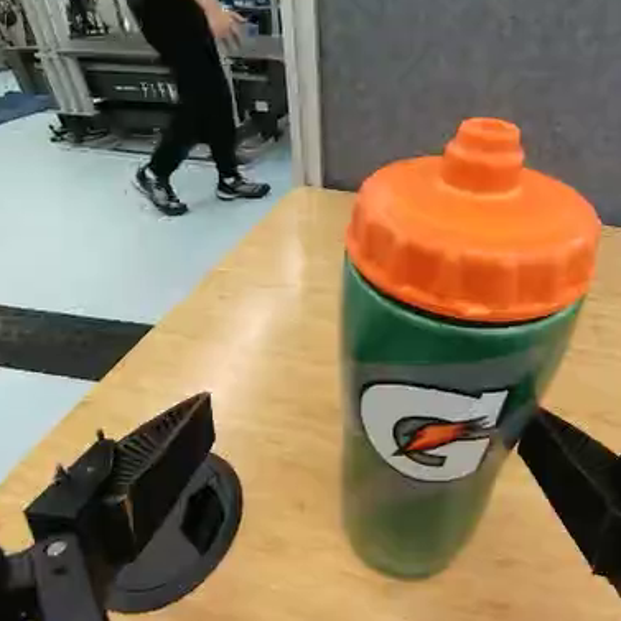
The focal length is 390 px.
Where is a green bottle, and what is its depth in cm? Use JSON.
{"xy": [419, 399], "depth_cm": 12.0}
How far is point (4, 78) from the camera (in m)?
4.659
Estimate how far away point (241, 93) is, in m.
2.283
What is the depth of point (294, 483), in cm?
25.4
